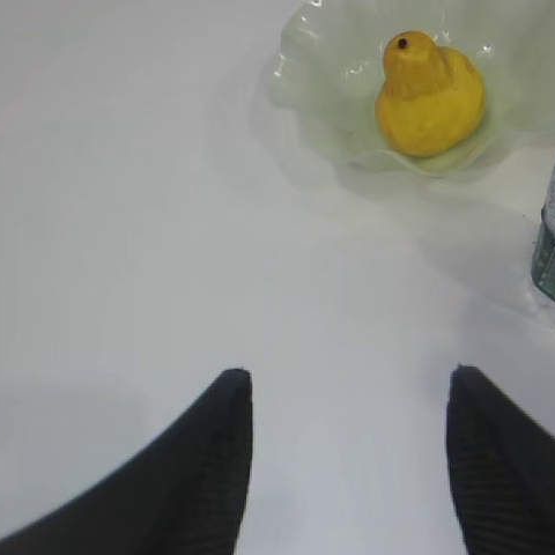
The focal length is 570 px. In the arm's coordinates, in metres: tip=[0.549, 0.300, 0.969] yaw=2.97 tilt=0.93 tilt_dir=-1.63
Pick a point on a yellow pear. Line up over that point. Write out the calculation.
Yellow pear: pixel (429, 95)
Spot straight below the gripper: (397, 530)
Gap right in the image: about 0.033 m
Gap up in the image: about 0.243 m
Image right, in the arm's axes = (cos(yaw), sin(yaw)) = (cos(2.97), sin(2.97)) = (-0.985, 0.171)
Image up, in the arm's axes = (-sin(yaw), cos(yaw)) = (-0.171, -0.985)
Move = gap right * image right + gap up * image up = 0.033 * (-0.985, 0.171) + 0.243 * (-0.171, -0.985) = (-0.074, -0.234) m
Goal = tip + move = (0.549, 0.300) + (-0.074, -0.234) = (0.475, 0.066) m
Distance to move = sqrt((-0.074)^2 + (-0.234)^2) = 0.245 m
Lined up already (within 0.02 m)? 0.245 >= 0.02, so no
